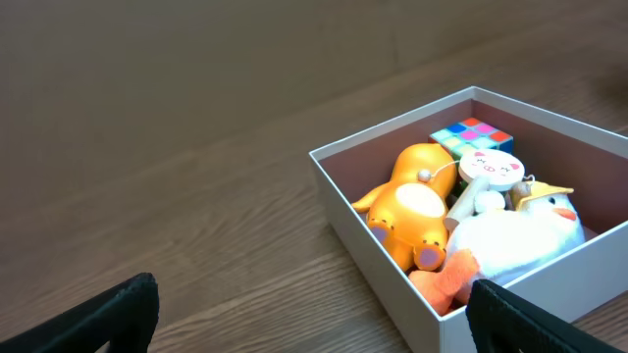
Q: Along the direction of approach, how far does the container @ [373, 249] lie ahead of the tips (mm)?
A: About 99 millimeters along the axis.
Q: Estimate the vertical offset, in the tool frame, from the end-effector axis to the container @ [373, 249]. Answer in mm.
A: It's 65 millimeters down.
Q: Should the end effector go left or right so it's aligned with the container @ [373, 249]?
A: Easy: right.
